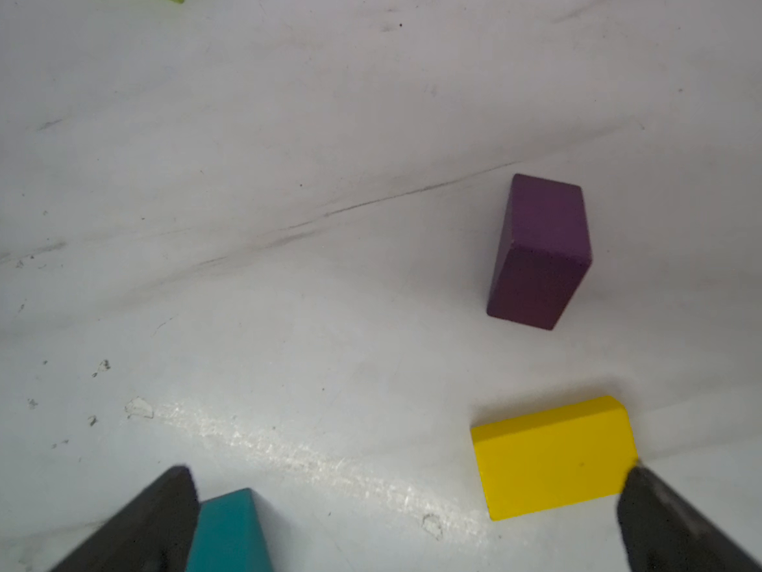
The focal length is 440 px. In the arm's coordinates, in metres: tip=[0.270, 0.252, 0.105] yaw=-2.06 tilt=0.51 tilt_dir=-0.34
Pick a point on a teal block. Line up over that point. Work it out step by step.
Teal block: at (229, 569)
Where the gripper would land: (418, 375)
Gap right in the picture ~ -0.073 m
Gap up in the picture ~ -0.067 m
Picture right, in the arm's axes = (cos(yaw), sin(yaw)) = (cos(-2.06), sin(-2.06)) = (-0.470, -0.883)
Picture up, in the arm's axes = (-sin(yaw), cos(yaw)) = (0.883, -0.470)
Move = gap right * picture right + gap up * picture up = -0.073 * (-0.470, -0.883) + (-0.067) * (0.883, -0.470) = (-0.025, 0.096) m
New position = tip + move = (0.270, 0.252) + (-0.025, 0.096) = (0.245, 0.348) m
Length of the move = sqrt((-0.025)**2 + 0.096**2) = 0.099 m
Lined up already (within 0.02 m)? 0.099 >= 0.02, so no
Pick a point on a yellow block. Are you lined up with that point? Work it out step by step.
Yellow block: at (552, 457)
Where the gripper would land: (418, 375)
Gap right in the picture ~ 0.052 m
Gap up in the picture ~ -0.026 m
Picture right, in the arm's axes = (cos(yaw), sin(yaw)) = (cos(-2.06), sin(-2.06)) = (-0.470, -0.883)
Picture up, in the arm's axes = (-sin(yaw), cos(yaw)) = (0.883, -0.470)
Move = gap right * picture right + gap up * picture up = 0.052 * (-0.470, -0.883) + (-0.026) * (0.883, -0.470) = (-0.047, -0.034) m
New position = tip + move = (0.270, 0.252) + (-0.047, -0.034) = (0.223, 0.218) m
Length of the move = sqrt((-0.047)**2 + (-0.034)**2) = 0.058 m
Lined up (within 0.02 m)? 0.058 >= 0.02, so no
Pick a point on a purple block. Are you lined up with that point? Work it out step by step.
Purple block: at (539, 251)
Where the gripper would land: (418, 375)
Gap right in the picture ~ 0.045 m
Gap up in the picture ~ 0.049 m
Picture right, in the arm's axes = (cos(yaw), sin(yaw)) = (cos(-2.06), sin(-2.06)) = (-0.470, -0.883)
Picture up, in the arm's axes = (-sin(yaw), cos(yaw)) = (0.883, -0.470)
Move = gap right * picture right + gap up * picture up = 0.045 * (-0.470, -0.883) + 0.049 * (0.883, -0.470) = (0.022, -0.063) m
New position = tip + move = (0.270, 0.252) + (0.022, -0.063) = (0.292, 0.189) m
Length of the move = sqrt(0.022**2 + (-0.063)**2) = 0.067 m
Lined up (within 0.02 m)? 0.067 >= 0.02, so no
